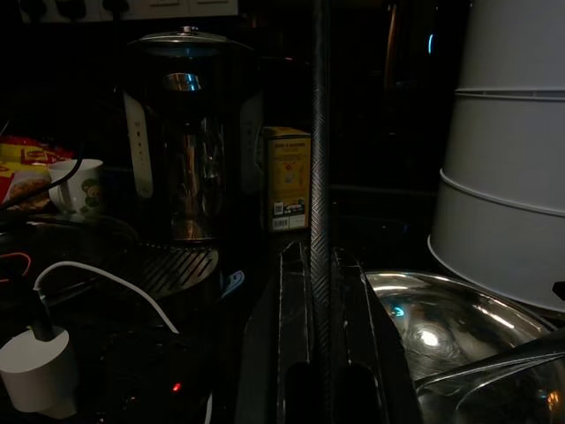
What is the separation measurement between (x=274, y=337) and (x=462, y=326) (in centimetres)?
24.5

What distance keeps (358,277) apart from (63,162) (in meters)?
0.59

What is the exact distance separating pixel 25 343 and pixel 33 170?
0.43 meters

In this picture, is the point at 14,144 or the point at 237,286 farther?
the point at 14,144

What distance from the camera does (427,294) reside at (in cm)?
28.1

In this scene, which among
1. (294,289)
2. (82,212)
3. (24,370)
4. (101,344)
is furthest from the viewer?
(82,212)

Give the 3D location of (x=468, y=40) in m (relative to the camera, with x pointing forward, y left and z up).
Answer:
(0.379, -0.194, 0.175)

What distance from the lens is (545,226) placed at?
1.107ft

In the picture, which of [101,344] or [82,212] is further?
[82,212]

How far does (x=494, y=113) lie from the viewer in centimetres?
35.1

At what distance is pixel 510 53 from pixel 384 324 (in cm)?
35.8

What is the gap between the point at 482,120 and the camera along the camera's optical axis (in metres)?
0.36

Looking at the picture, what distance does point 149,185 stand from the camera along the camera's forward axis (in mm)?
415

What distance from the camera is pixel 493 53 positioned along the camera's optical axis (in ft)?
1.14

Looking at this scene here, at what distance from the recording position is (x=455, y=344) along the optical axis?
260mm

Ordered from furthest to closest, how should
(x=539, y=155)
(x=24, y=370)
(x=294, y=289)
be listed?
(x=539, y=155) → (x=24, y=370) → (x=294, y=289)

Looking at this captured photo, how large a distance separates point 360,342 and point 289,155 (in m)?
0.44

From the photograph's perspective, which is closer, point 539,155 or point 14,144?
point 539,155

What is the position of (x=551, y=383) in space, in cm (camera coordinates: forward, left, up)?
(21.3, -15.9, -10.6)

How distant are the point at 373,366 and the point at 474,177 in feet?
1.21

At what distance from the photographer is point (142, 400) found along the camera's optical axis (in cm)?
20.4

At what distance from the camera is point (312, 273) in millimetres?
89

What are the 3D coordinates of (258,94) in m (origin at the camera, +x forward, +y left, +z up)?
(0.428, 0.031, 0.132)
